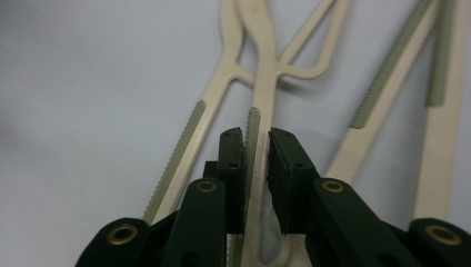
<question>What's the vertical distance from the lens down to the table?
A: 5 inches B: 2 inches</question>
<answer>A: 5 inches</answer>
